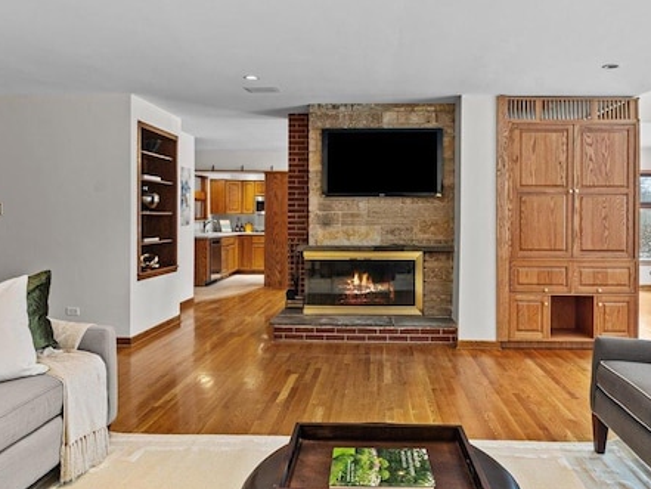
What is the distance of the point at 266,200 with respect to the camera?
29.0ft

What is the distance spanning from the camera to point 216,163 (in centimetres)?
952

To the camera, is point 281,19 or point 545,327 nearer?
point 281,19

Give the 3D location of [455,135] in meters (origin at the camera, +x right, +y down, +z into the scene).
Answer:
(1.36, -1.14, 5.06)

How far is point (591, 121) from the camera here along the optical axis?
181 inches

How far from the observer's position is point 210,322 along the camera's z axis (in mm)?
6024

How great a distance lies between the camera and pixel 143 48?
352 centimetres

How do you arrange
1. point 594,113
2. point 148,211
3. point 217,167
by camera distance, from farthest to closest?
1. point 217,167
2. point 148,211
3. point 594,113

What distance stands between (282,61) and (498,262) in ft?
8.89

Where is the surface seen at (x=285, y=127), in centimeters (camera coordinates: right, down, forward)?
(-52, -158, 673)

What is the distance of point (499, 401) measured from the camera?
11.2 ft

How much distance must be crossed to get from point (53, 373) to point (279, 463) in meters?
1.39

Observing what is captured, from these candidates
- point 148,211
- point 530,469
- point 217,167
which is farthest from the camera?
point 217,167

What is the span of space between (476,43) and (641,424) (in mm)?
2435

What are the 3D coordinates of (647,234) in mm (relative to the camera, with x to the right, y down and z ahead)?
(5800, -182, 8521)

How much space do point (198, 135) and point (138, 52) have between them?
12.4ft

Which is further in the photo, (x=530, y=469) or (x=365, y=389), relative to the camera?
(x=365, y=389)

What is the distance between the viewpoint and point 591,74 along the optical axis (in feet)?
12.7

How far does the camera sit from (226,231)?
411 inches

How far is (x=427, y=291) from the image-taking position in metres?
5.28

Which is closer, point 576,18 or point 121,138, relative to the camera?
point 576,18

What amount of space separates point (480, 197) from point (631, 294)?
1752mm

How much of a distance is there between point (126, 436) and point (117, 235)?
2.51 meters
